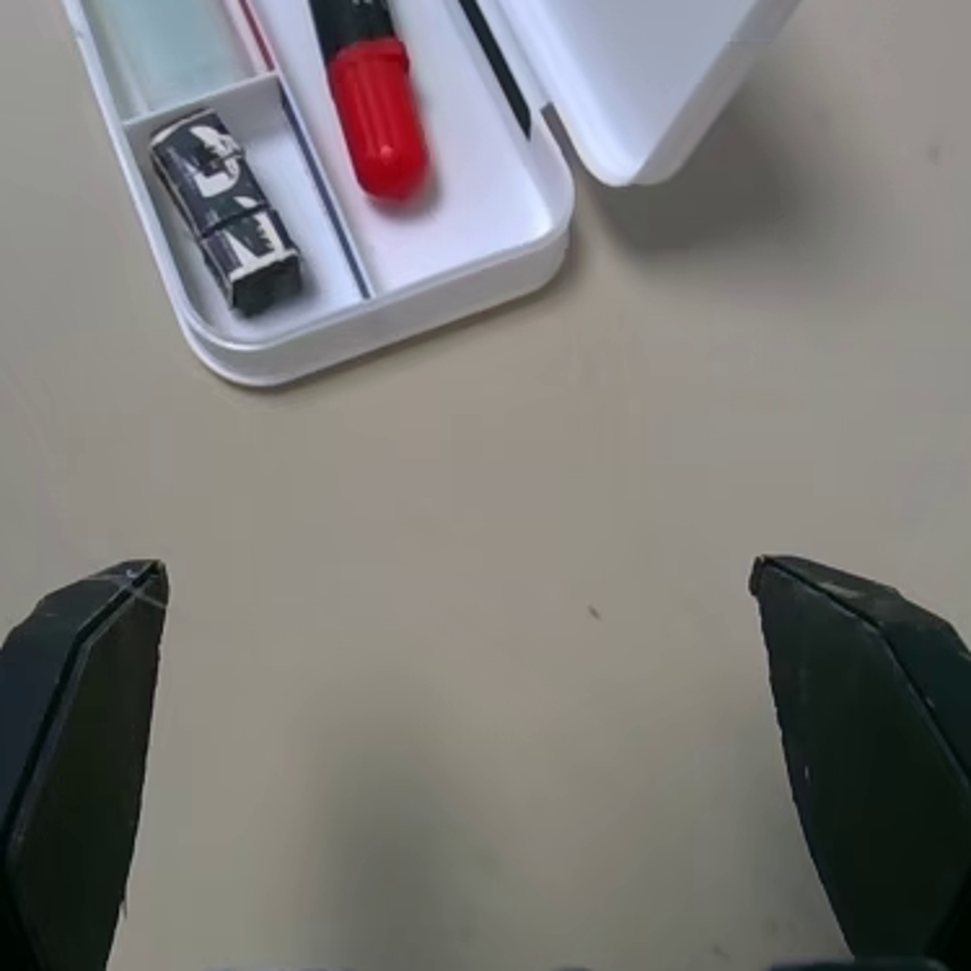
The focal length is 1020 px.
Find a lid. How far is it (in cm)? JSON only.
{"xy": [643, 19], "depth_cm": 18.7}
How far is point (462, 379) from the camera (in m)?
0.210
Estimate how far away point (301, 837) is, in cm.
18.3
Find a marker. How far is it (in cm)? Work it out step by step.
Position in the image: (366, 60)
Opposite edges: (327, 64), (402, 45)
Size in pixels = sqrt((402 - 327)**2 + (64 - 45)**2) = 77 px
Real size ~ 1.7 cm
Depth = focal length * real size / size in pixels = 1020 * 1.7 / 77 = 22.5 cm
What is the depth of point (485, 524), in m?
0.200
